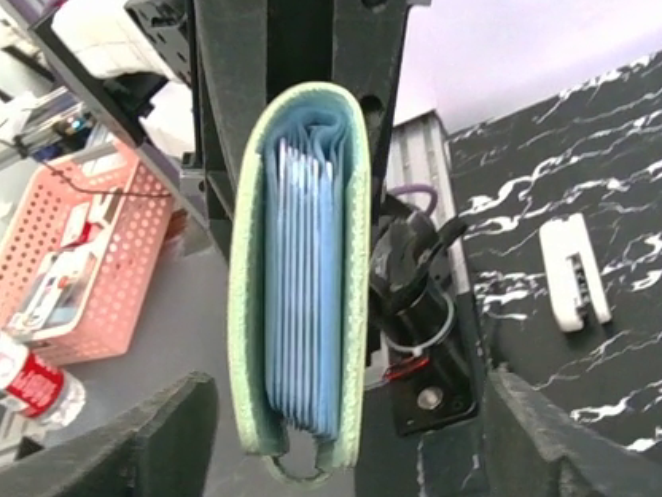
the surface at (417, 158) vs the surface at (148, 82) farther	The surface at (417, 158)
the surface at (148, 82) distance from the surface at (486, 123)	36 centimeters
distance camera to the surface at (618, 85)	69 centimeters
